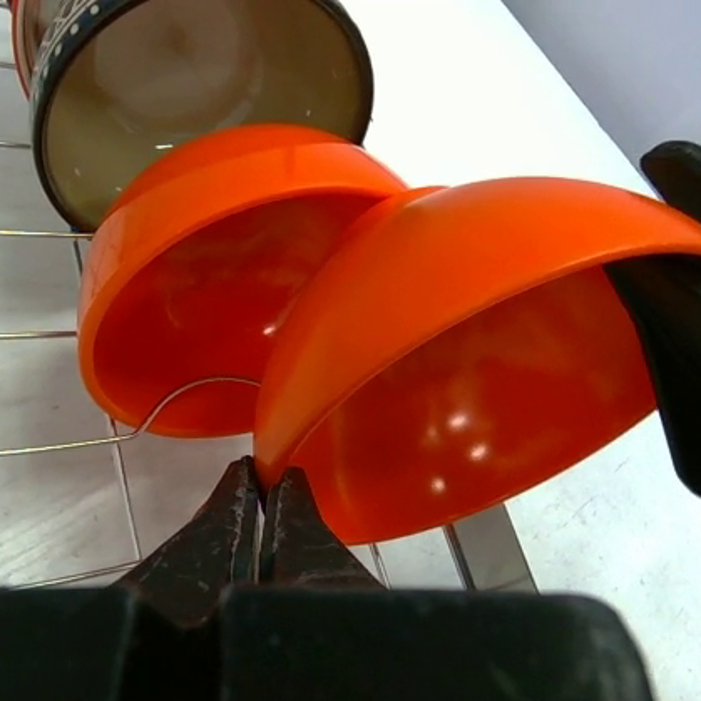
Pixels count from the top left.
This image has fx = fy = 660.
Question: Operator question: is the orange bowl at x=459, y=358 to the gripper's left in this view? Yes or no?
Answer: No

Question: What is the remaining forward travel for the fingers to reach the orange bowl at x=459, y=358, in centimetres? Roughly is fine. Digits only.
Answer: 4

